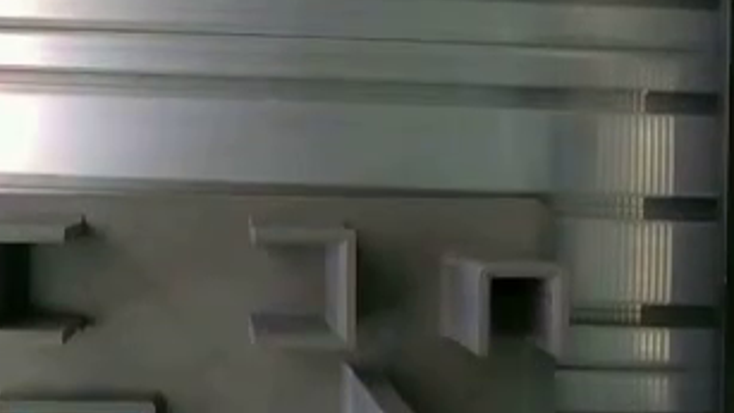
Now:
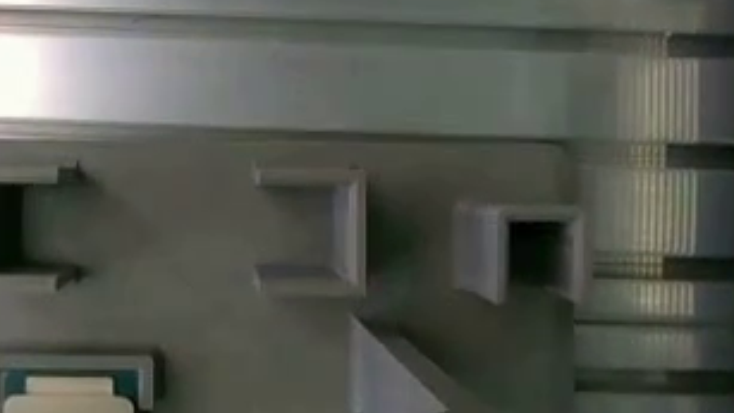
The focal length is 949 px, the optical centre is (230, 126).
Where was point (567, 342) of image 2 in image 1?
[547, 389]
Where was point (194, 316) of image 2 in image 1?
[194, 362]
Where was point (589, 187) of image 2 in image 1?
[569, 239]
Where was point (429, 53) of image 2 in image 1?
[418, 111]
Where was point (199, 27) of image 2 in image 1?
[199, 86]
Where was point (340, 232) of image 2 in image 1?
[333, 285]
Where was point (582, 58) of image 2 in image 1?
[564, 116]
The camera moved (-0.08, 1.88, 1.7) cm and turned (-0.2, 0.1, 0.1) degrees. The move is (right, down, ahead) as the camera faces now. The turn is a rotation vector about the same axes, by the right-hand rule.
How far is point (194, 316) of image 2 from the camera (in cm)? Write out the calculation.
In image 1: (194, 362)
Lens distortion: small
With the camera's turn undone = (194, 362) rotated by (0.2, -0.1, -0.1) degrees = (193, 359)
Disparity in y = 359 - 316 = 43 px
Pixels from centre = 359 - 126 = 233 px
Depth = (focal length · move down - pixels from centre · move ahead) / disparity = (949 · 1.88 - 233 · 1.7) / 43 = (1784.12 - 396.1) / 43 = 1388.02 / 43 = 32.3 cm
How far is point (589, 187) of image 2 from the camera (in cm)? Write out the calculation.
In image 1: (569, 239)
Lens distortion: small
With the camera's turn undone = (569, 239) rotated by (0.2, -0.1, -0.1) degrees = (567, 235)
Disparity in y = 235 - 187 = 48 px
Pixels from centre = 235 - 126 = 109 px
Depth = (focal length · move down - pixels from centre · move ahead) / disparity = (949 · 1.88 - 109 · 1.7) / 48 = (1784.12 - 185.3) / 48 = 1598.82 / 48 = 33.3 cm
